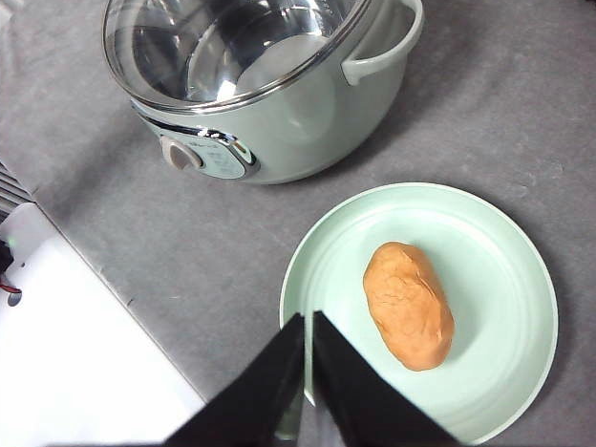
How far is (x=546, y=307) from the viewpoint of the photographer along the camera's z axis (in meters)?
0.294

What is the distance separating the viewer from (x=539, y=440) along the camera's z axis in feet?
0.942

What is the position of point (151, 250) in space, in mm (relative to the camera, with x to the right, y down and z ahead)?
(-150, 28, 448)

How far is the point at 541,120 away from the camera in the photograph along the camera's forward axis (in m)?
0.363

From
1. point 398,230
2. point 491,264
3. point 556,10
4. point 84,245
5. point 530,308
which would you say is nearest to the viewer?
point 530,308

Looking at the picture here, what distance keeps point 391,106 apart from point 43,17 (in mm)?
586

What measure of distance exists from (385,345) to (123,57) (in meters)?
0.320

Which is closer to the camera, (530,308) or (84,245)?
(530,308)

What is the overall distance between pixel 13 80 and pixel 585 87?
719 mm

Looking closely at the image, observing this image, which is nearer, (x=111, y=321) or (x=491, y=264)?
(x=491, y=264)

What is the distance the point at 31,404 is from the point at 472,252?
43.6 centimetres

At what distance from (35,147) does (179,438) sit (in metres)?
0.606

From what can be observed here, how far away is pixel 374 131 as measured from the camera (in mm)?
412

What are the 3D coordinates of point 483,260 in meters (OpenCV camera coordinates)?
(0.144, 0.028, 0.332)

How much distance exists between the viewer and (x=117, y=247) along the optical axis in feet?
1.520

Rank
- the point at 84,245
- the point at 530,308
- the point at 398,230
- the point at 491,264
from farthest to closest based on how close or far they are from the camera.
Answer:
the point at 84,245
the point at 398,230
the point at 491,264
the point at 530,308

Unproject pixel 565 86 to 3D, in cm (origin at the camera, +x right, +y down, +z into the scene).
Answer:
(22.9, -11.7, 36.6)

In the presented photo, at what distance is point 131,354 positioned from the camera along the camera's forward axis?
1.350 feet

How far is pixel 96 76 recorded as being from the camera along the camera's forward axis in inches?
22.79

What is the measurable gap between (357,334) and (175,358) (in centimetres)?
17.0

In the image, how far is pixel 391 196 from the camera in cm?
36.0

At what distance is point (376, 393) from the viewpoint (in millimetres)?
81

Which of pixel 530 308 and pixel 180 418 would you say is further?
pixel 180 418
